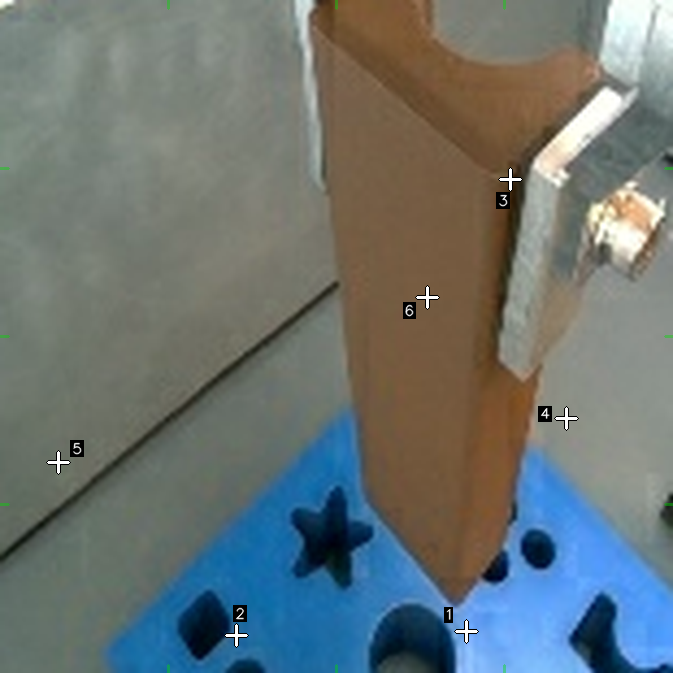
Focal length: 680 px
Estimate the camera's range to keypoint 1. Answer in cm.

33.9 centimeters

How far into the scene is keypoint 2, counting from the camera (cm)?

34.2 centimeters

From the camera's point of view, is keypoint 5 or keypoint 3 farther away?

Keypoint 5

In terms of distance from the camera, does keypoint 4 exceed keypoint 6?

Yep

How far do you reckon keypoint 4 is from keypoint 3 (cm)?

37.7 centimeters

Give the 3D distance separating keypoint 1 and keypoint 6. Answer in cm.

23.3 centimeters

